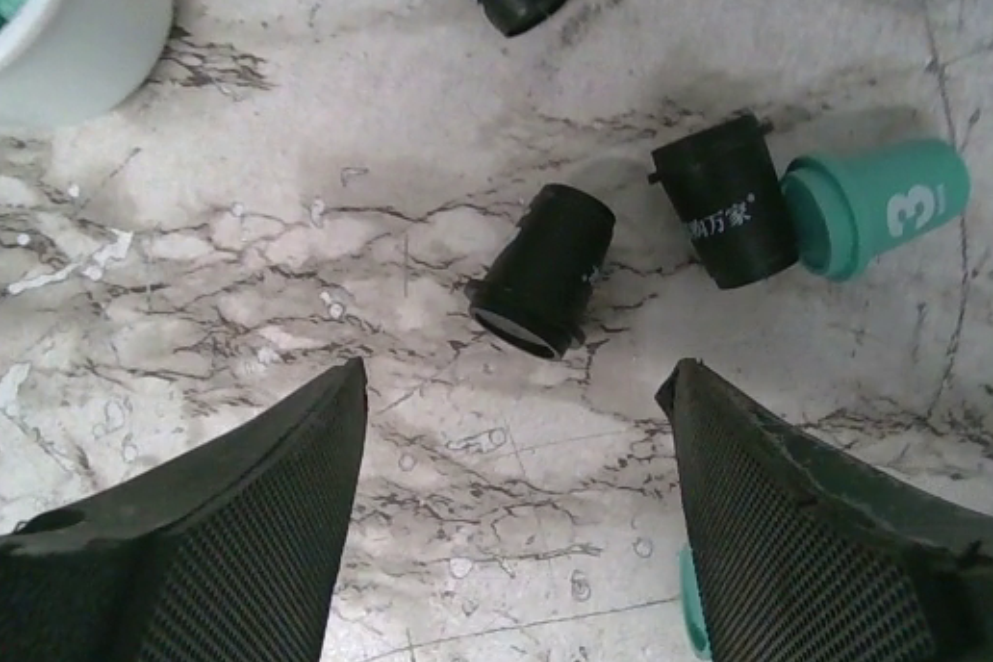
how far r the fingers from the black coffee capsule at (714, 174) roughly 8.8 centimeters
